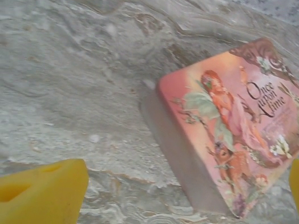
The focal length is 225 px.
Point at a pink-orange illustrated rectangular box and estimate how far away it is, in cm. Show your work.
Location: (239, 127)
Endpoints: (200, 61), (270, 186)
Size in pixels = √((270 - 200)² + (186 - 61)²) = 143 px
Physical size ≈ 17.8 cm
Distance = focal length × physical size / size in pixels = 225 × 17.8 / 143 = 28.0 cm
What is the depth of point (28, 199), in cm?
6.2
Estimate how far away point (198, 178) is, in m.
0.26
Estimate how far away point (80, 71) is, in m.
0.30
